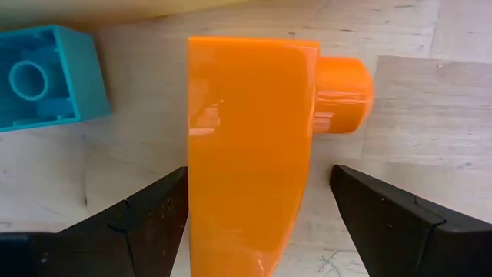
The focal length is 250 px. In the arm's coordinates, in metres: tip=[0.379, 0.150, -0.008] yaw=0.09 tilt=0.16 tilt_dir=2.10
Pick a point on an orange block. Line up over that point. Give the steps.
Orange block: pixel (272, 92)
Spot straight below the gripper: (269, 180)
Gap right in the picture ≈ -0.001 m
Gap up in the picture ≈ 0.038 m
Picture right, in the arm's axes = (cos(yaw), sin(yaw)) = (cos(0.09), sin(0.09)) = (0.996, 0.090)
Picture up, in the arm's axes = (-sin(yaw), cos(yaw)) = (-0.090, 0.996)
Move = gap right · picture right + gap up · picture up = -0.001 · (0.996, 0.090) + 0.038 · (-0.090, 0.996) = (-0.004, 0.038) m
Goal = tip + move = (0.379, 0.150) + (-0.004, 0.038) = (0.375, 0.188) m
Distance to move = √((-0.004)² + 0.038²) = 0.038 m
Already lined up (within 0.02 m)? 0.038 ≥ 0.02, so no
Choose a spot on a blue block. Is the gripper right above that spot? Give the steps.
Blue block: pixel (51, 85)
Spot straight below the gripper: (269, 180)
Gap right in the picture ≈ -0.075 m
Gap up in the picture ≈ 0.041 m
Picture right, in the arm's axes = (cos(yaw), sin(yaw)) = (cos(0.09), sin(0.09)) = (0.996, 0.090)
Picture up, in the arm's axes = (-sin(yaw), cos(yaw)) = (-0.090, 0.996)
Move = gap right · picture right + gap up · picture up = -0.075 · (0.996, 0.090) + 0.041 · (-0.090, 0.996) = (-0.078, 0.034) m
Goal = tip + move = (0.379, 0.150) + (-0.078, 0.034) = (0.301, 0.184) m
Distance to move = √((-0.078)² + 0.034²) = 0.085 m
Lined up (within 0.02 m)? 0.085 ≥ 0.02, so no
